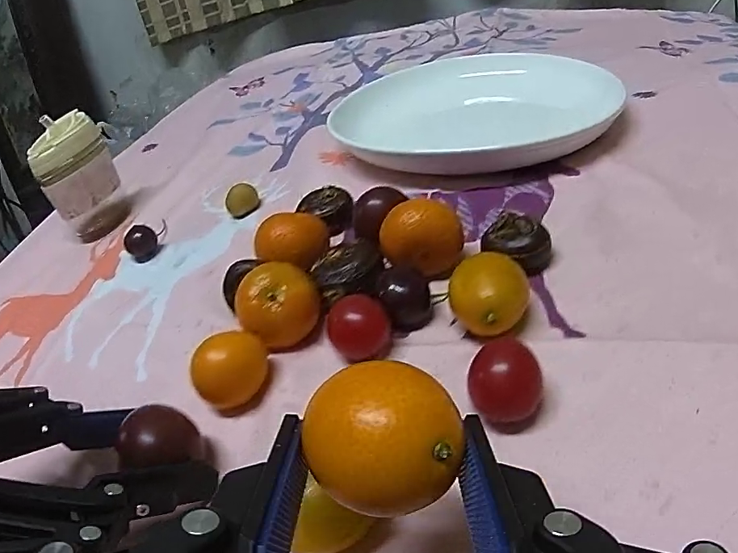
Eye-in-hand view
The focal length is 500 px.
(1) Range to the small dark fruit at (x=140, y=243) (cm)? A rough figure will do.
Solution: 37 centimetres.
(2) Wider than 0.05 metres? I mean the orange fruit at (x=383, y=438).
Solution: No.
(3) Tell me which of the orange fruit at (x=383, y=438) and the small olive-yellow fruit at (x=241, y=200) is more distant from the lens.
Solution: The small olive-yellow fruit.
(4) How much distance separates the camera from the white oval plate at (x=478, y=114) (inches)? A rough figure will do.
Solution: 17 inches.
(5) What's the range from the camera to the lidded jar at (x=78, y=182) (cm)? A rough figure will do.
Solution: 41 centimetres.
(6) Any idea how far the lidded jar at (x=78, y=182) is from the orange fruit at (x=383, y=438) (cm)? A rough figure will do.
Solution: 45 centimetres.
